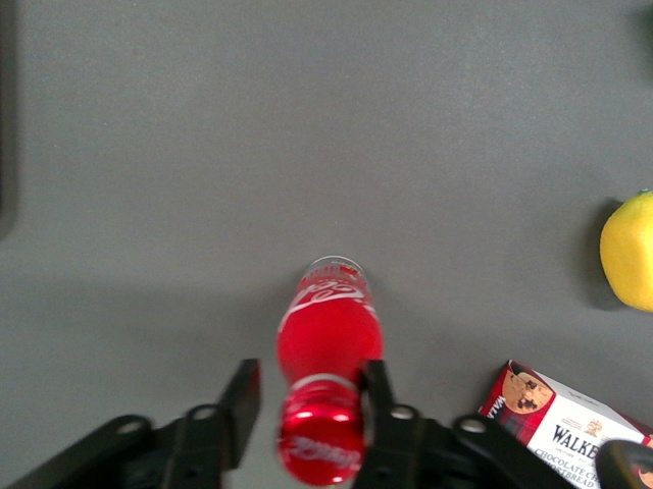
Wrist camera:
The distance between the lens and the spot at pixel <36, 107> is 27.6 cm.
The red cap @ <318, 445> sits 13.3 cm from the camera.
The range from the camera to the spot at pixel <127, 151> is 28.1 cm.
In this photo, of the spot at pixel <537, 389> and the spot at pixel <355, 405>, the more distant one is the spot at pixel <537, 389>.
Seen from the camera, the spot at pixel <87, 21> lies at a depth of 26.9 cm.
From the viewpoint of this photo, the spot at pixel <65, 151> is 28.0 cm away.
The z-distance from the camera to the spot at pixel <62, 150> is 28.0 cm.
